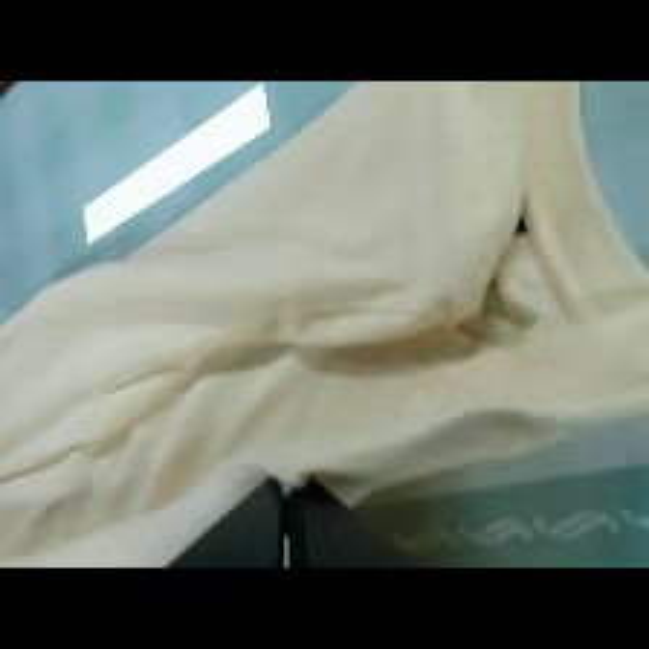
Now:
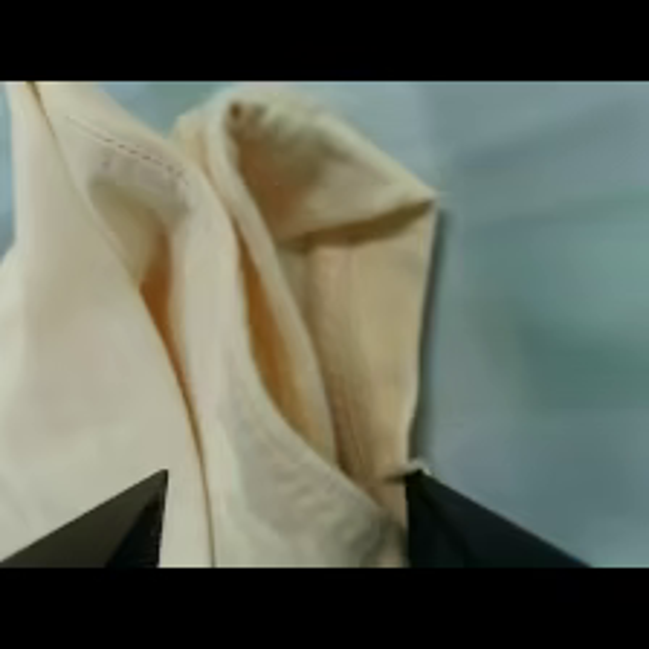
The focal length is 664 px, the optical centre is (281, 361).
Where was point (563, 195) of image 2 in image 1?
out of view
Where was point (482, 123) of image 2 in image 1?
out of view
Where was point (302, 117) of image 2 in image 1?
out of view
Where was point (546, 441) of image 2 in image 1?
out of view
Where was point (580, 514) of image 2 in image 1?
out of view
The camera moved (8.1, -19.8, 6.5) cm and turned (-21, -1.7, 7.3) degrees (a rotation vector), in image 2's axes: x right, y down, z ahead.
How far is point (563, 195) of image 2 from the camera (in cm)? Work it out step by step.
Same point in image 1: out of view, so can't triangulate
Estimated depth ≈ 12.1 cm
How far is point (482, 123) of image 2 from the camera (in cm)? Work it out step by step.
Same point in image 1: out of view, so can't triangulate
Estimated depth ≈ 12.6 cm
